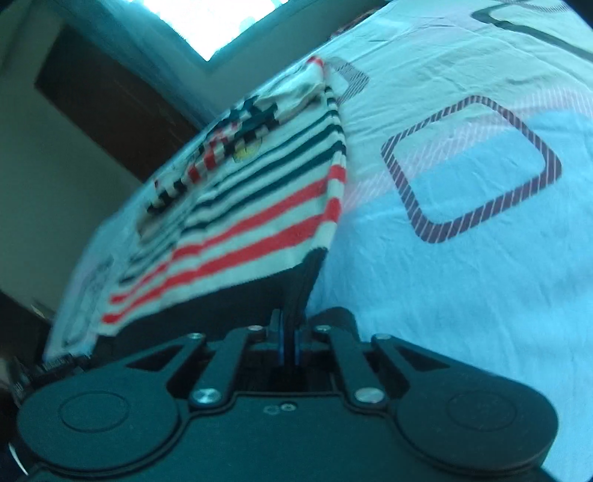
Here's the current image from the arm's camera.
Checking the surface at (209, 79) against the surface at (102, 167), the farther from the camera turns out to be the surface at (102, 167).
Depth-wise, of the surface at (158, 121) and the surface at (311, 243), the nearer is the surface at (311, 243).
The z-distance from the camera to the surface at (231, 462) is 4.0 cm.
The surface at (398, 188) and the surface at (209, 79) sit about 216.6 cm from each other.
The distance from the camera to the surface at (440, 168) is 15.4 cm.
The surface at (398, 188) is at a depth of 16.9 cm.
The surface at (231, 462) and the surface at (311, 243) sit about 15.1 cm from each other.
